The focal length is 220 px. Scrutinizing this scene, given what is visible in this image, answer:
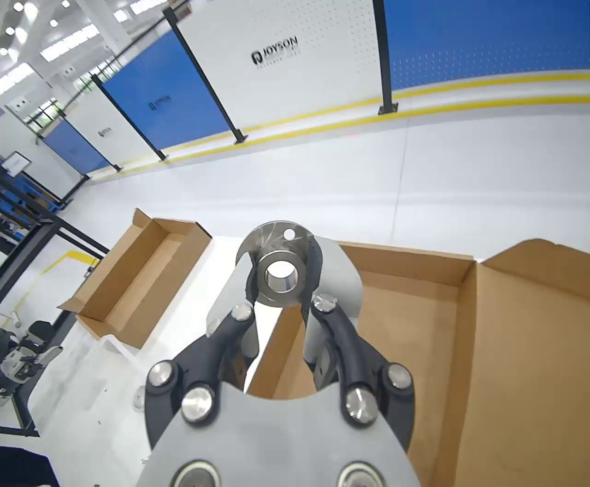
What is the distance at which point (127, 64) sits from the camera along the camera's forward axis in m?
1.823

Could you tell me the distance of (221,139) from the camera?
2269 millimetres

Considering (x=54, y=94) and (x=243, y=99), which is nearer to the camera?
(x=243, y=99)

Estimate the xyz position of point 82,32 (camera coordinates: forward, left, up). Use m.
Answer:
(2.369, 2.521, 2.668)

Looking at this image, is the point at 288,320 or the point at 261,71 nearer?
the point at 288,320

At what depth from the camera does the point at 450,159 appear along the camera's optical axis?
1133 millimetres

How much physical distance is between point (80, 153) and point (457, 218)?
16.623 ft

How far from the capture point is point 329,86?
1.536m

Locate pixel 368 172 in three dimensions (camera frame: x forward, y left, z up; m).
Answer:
(1.311, -0.485, 0.433)

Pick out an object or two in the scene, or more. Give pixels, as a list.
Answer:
- bored hub [279, 274]

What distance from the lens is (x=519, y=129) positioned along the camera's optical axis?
1064 mm

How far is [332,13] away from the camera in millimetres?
1171

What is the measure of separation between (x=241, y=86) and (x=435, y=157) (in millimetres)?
1505

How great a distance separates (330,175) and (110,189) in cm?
328.9

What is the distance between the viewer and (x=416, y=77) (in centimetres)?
132.9

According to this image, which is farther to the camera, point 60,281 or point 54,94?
point 54,94

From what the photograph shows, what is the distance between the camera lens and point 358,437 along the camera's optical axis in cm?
5.2

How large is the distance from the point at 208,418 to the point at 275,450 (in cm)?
1.8
